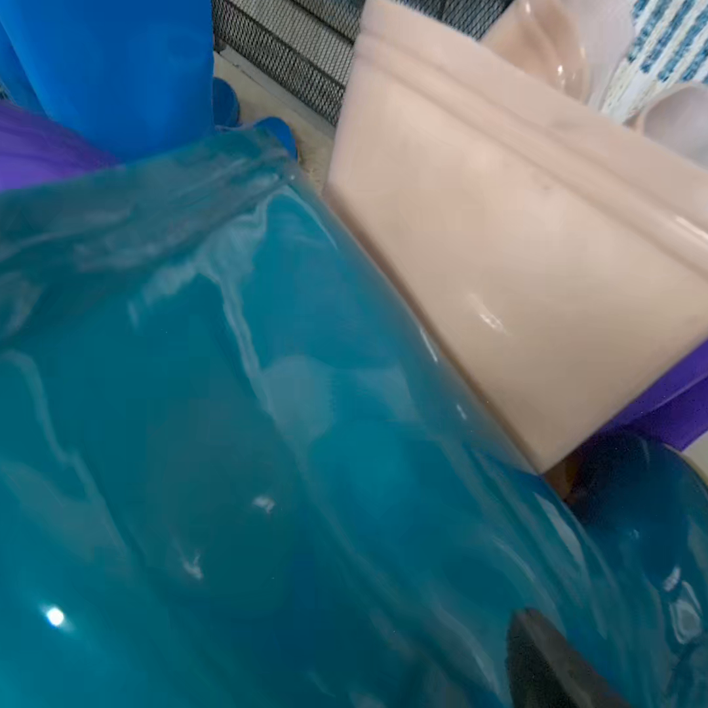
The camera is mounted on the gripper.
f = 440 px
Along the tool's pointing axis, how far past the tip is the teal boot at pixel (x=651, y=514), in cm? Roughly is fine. 10 centimeters
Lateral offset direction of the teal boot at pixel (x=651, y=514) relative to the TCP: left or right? Right
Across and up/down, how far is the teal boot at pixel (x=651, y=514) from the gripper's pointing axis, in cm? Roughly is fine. Right 14 centimeters and down 5 centimeters
